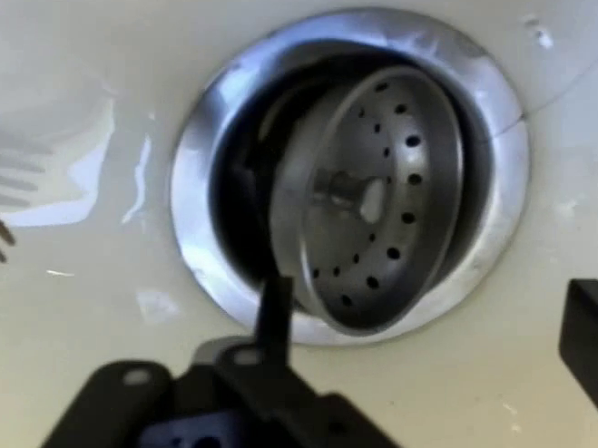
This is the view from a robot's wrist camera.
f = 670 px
distance camera the point at (x=138, y=282) The camera is 20.3 cm from the point at (x=138, y=282).
What is the distance between the camera and the point at (x=503, y=59)? 18.7 cm.
Could you work out the distance between the point at (x=589, y=49) and the point at (x=439, y=370)? Close to 11.7 cm.
Which one is farther, camera-wise: the point at (x=589, y=49) or the point at (x=439, y=370)? The point at (x=439, y=370) is further away.
Find the depth of the point at (x=328, y=281). 21.2 cm.
From where this photo was taken, how far away is the point at (x=117, y=197)? It's roughly 18.9 cm from the lens.
Say how far the point at (x=184, y=323) is from the point at (x=328, y=281). Around 4.8 cm.
